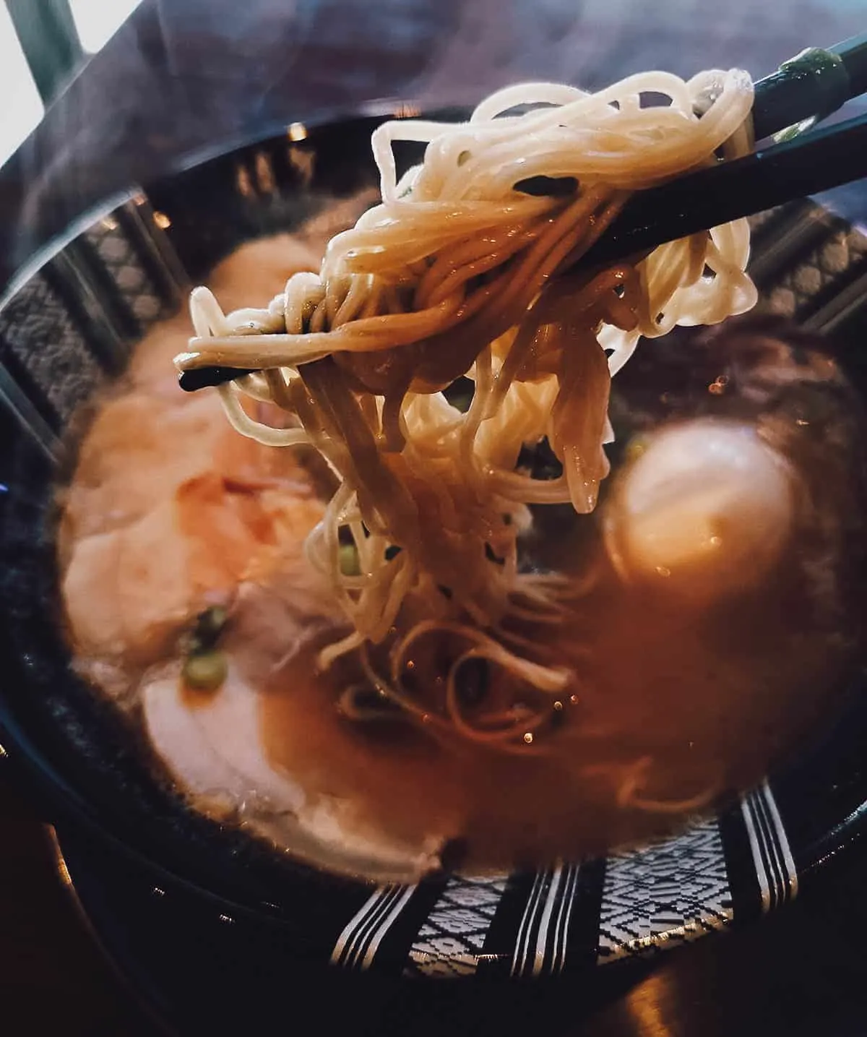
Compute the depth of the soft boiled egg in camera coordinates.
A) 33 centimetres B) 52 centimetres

A) 33 centimetres

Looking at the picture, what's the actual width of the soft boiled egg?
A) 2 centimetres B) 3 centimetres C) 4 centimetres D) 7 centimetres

C) 4 centimetres

